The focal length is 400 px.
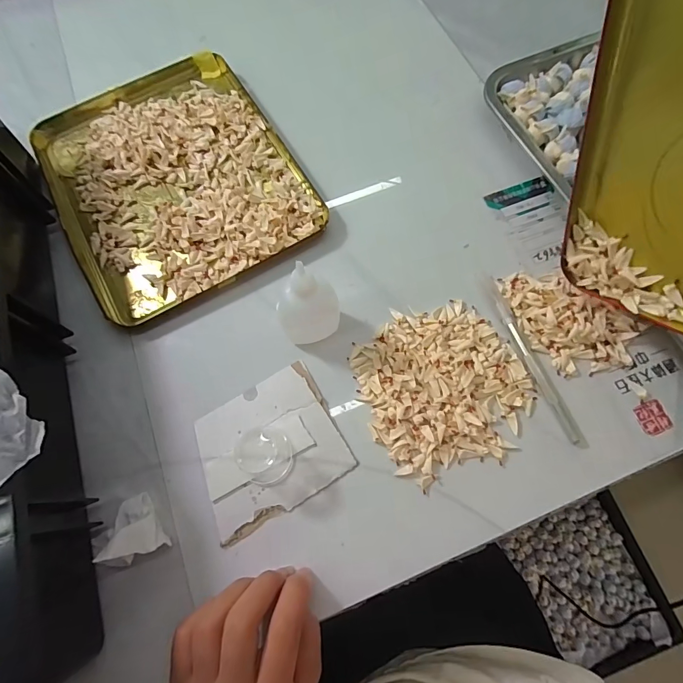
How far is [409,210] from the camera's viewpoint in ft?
1.179

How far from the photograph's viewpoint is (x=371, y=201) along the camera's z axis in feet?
1.184

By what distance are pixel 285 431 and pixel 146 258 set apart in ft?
0.624

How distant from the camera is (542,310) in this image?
31.0cm

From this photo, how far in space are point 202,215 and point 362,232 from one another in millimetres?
137

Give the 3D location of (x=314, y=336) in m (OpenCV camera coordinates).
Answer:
(-0.020, -0.004, 0.302)

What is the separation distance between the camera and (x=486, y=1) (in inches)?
17.11

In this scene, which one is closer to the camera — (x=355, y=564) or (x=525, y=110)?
(x=355, y=564)

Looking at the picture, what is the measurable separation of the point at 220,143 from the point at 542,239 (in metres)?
0.307

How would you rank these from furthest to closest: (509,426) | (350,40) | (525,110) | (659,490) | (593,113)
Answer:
(659,490) > (350,40) > (525,110) > (509,426) > (593,113)

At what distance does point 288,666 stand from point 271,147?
392mm

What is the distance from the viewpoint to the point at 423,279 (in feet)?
1.101

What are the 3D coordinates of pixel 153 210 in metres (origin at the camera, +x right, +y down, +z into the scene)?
(-0.167, -0.116, 0.351)

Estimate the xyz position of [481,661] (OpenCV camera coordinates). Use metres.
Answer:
(0.122, 0.279, 0.344)

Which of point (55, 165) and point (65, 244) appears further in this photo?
point (55, 165)

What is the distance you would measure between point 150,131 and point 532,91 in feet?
1.179

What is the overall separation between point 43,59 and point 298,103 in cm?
28.2

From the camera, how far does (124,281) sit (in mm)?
331

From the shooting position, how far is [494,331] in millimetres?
313

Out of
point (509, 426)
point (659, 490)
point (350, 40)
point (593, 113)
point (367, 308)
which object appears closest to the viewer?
point (593, 113)

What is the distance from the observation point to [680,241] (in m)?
0.246

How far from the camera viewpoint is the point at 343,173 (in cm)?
37.8

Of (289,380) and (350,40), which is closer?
(289,380)
